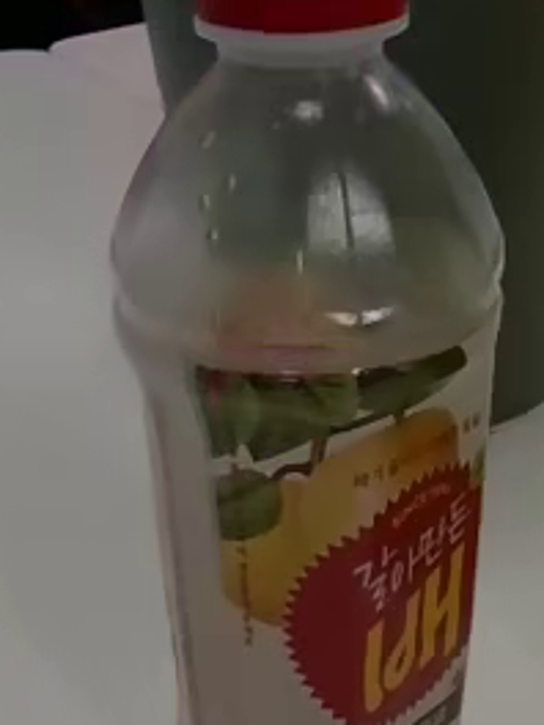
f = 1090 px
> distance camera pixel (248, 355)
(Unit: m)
0.167 meters or so.
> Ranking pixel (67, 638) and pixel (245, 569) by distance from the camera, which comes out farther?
The more distant is pixel (67, 638).
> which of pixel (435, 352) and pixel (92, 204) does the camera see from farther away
Pixel (92, 204) is more distant.
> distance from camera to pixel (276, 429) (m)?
I'd say 0.172 meters.
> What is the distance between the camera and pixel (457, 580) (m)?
That's 0.206 meters.
